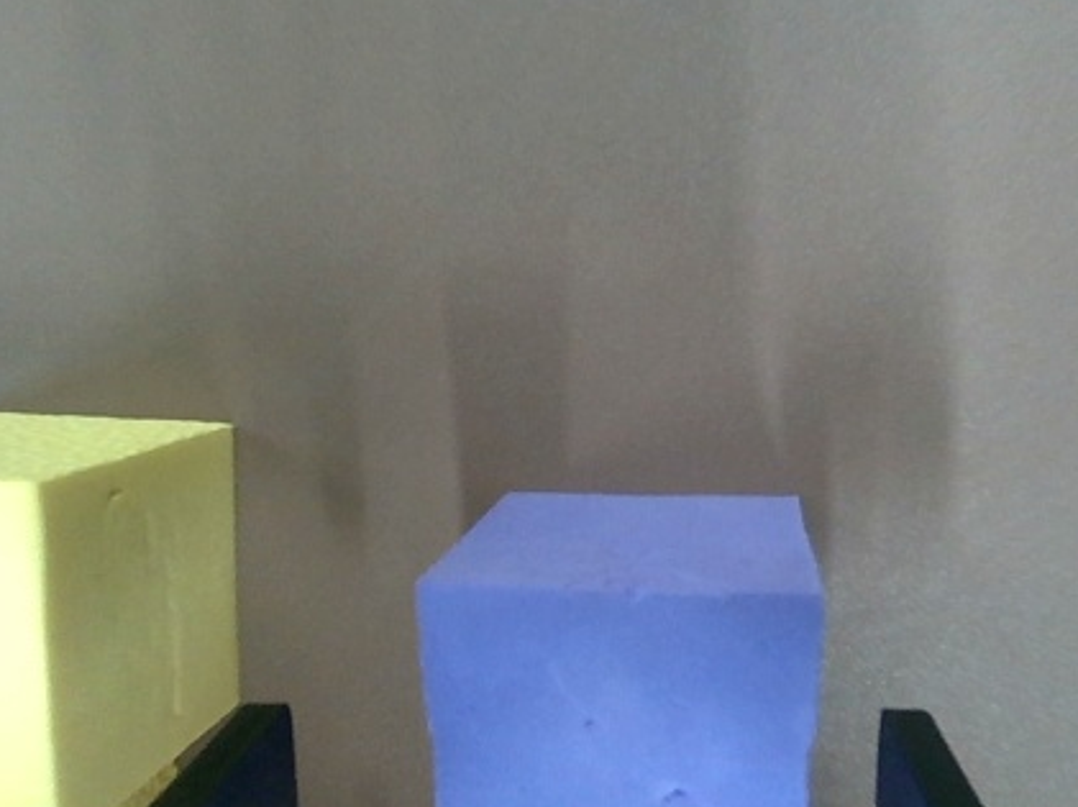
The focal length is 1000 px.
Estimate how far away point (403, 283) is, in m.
0.202
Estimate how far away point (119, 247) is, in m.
0.207
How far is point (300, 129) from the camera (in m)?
0.200
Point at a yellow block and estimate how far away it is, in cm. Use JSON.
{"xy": [21, 623], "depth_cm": 15.3}
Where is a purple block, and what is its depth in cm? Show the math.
Position in the image: (620, 726)
Opposite edges: (430, 735), (811, 744)
Size in the image = √((811 − 430)² + (744 − 735)²) = 381 px
Actual size ≈ 5.4 cm
Depth = focal length × actual size ÷ size in the image = 1000 × 5.4 ÷ 381 = 14.2 cm
